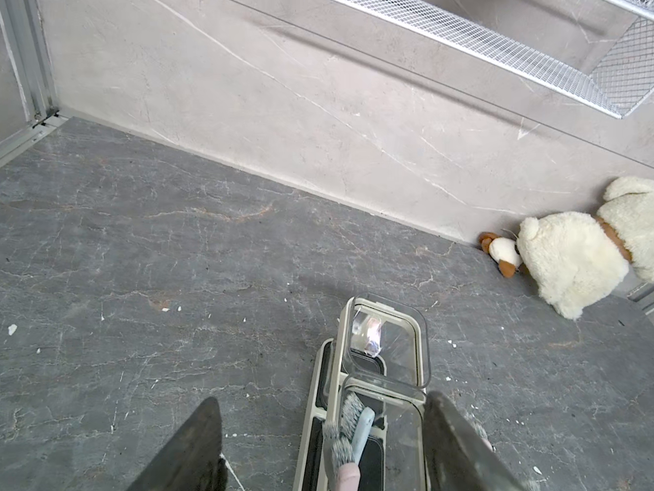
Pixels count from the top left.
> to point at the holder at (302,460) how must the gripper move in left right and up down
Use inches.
left by 0.7, down by 8.7
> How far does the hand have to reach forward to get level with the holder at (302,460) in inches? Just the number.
4.6
